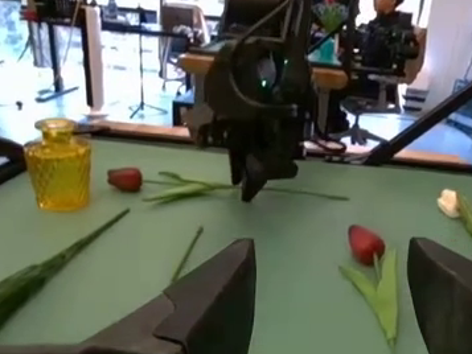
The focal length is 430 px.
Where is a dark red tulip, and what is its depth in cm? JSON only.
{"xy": [365, 242], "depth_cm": 44.7}
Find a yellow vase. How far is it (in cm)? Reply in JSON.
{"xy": [57, 155], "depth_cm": 48.3}
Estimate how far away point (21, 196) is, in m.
0.526
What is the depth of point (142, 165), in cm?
64.9
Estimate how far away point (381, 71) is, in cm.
235.7
